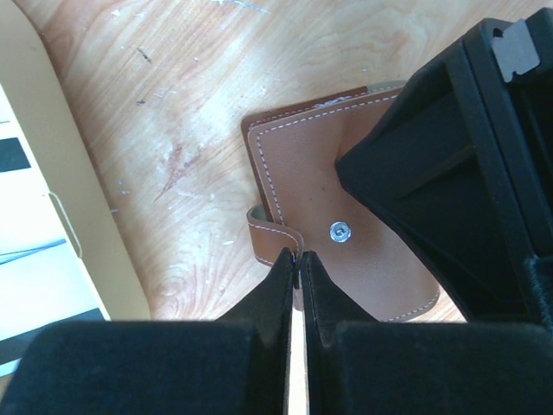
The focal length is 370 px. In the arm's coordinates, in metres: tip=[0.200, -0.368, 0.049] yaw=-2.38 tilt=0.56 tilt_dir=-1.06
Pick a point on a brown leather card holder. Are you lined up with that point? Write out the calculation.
Brown leather card holder: pixel (309, 218)
Going straight down, the gripper lands at: (290, 223)
Error right in the picture ~ 0.006 m
Error up in the picture ~ 0.012 m
Picture right, in the arm's axes = (cos(yaw), sin(yaw)) = (cos(-2.38), sin(-2.38)) = (-0.724, -0.690)
Picture up, in the arm's axes = (-sin(yaw), cos(yaw)) = (0.690, -0.724)
Move = error right * picture right + error up * picture up = 0.006 * (-0.724, -0.690) + 0.012 * (0.690, -0.724) = (0.004, -0.013) m
Goal = tip + move = (0.200, -0.368) + (0.004, -0.013) = (0.204, -0.381) m
Length of the move = sqrt(0.004**2 + (-0.013)**2) = 0.014 m
Lined up (within 0.02 m)? 0.014 < 0.02, so yes
